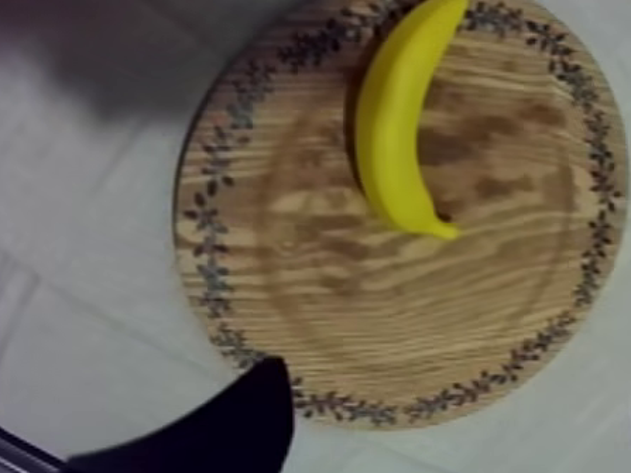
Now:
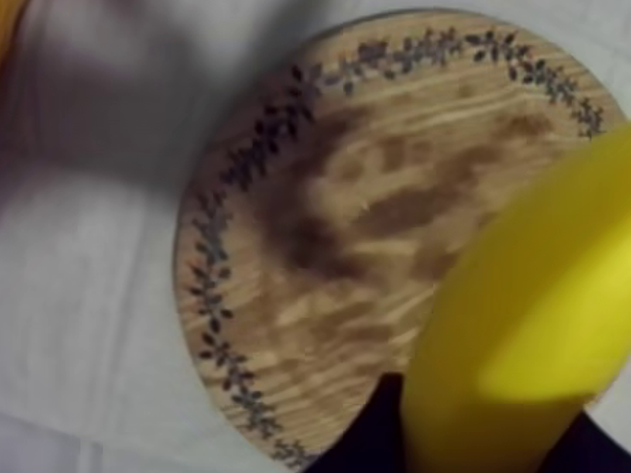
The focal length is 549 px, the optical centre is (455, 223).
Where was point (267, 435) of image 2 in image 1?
[215, 315]
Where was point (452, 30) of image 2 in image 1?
[519, 11]
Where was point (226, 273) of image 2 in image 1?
[244, 141]
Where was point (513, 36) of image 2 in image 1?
[563, 36]
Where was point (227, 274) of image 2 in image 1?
[245, 143]
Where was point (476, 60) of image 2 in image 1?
[528, 43]
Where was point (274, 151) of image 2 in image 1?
[335, 49]
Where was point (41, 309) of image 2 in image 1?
[43, 114]
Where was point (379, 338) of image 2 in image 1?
[354, 255]
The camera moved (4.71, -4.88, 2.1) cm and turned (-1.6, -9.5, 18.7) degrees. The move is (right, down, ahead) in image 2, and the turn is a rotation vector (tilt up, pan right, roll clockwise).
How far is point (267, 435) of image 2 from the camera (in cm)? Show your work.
Same point in image 1: (215, 315)
Lens distortion: too large to triangulate
Estimated depth ≈ 30.9 cm
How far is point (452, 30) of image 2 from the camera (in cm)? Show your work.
Same point in image 1: (519, 11)
Lens distortion: too large to triangulate
Estimated depth ≈ 29.0 cm
